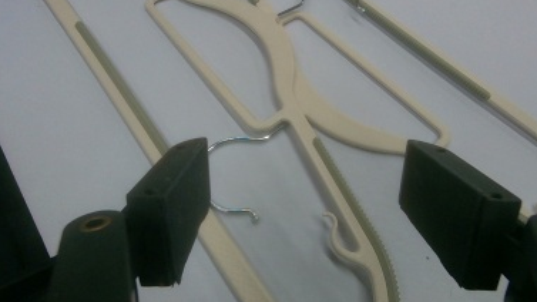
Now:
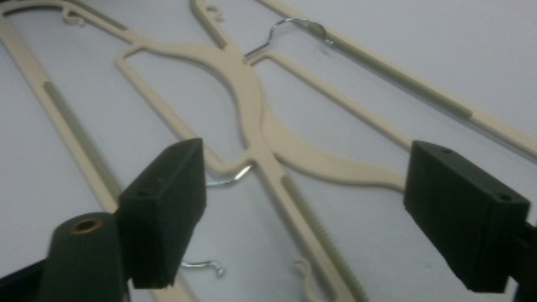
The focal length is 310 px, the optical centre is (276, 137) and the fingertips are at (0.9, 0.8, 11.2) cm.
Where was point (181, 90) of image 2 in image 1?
[214, 44]
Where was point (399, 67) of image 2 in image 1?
[425, 42]
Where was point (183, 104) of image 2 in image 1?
[216, 59]
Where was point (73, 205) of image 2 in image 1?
[118, 155]
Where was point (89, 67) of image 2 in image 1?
[119, 10]
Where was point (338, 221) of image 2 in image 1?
[362, 183]
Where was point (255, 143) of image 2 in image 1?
[288, 104]
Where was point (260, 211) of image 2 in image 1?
[292, 168]
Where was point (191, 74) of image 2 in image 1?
[223, 28]
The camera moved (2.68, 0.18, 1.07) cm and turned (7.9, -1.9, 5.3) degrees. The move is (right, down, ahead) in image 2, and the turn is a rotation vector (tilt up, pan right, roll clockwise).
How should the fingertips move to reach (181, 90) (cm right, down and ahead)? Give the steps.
Match in image 1: (214, 44)
Lens distortion: small
Corrected for the turn = (214, 44) rotated by (-7.9, 1.9, -5.3) degrees = (220, 95)
Shift in x = 220 - 181 = 39 px
Pixels from centre = 220 - 276 = -56 px
Depth = (focal length * move right - pixels from centre * move ahead) / shift = (310 * 2.68 - (-56) * 1.07) / 39 = (830.8 - (-59.92)) / 39 = 890.72 / 39 = 22.8 cm
Right of the camera = (x - centre x) * depth / focal length = (181 - 276) * 22.8 / 310 = -7.0 cm
Down from the camera = (y - centre y) * depth / focal length = (90 - 137) * 22.8 / 310 = -3.5 cm
From the fingertips = (right, down, depth) - fingertips = (-7.0, -3.5, 22.8) - (0.9, 0.8, 11.2) = (-7.9, -4.3, 11.6) cm
Between the fingers? no
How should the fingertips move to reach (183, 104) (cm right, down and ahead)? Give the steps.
Match in image 1: (216, 59)
Lens distortion: small
Corrected for the turn = (216, 59) rotated by (-7.9, 1.9, -5.3) degrees = (223, 109)
Shift in x = 223 - 183 = 40 px
Pixels from centre = 223 - 276 = -53 px
Depth = (focal length * move right - pixels from centre * move ahead) / shift = (310 * 2.68 - (-53) * 1.07) / 40 = (830.8 - (-56.71)) / 40 = 887.51 / 40 = 22.2 cm
Right of the camera = (x - centre x) * depth / focal length = (183 - 276) * 22.2 / 310 = -6.7 cm
Down from the camera = (y - centre y) * depth / focal length = (104 - 137) * 22.2 / 310 = -2.4 cm
From the fingertips = (right, down, depth) - fingertips = (-6.7, -2.4, 22.2) - (0.9, 0.8, 11.2) = (-7.6, -3.2, 11.0) cm
Between the fingers? no
